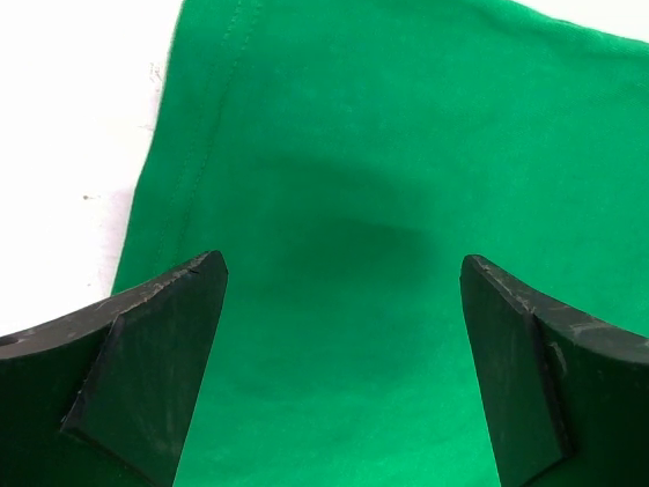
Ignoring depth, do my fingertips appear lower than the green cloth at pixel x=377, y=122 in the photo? Yes
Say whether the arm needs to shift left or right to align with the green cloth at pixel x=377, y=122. Right
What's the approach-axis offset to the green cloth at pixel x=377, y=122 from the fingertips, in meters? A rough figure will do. Around 0.05 m
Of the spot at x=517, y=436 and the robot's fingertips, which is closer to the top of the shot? The robot's fingertips
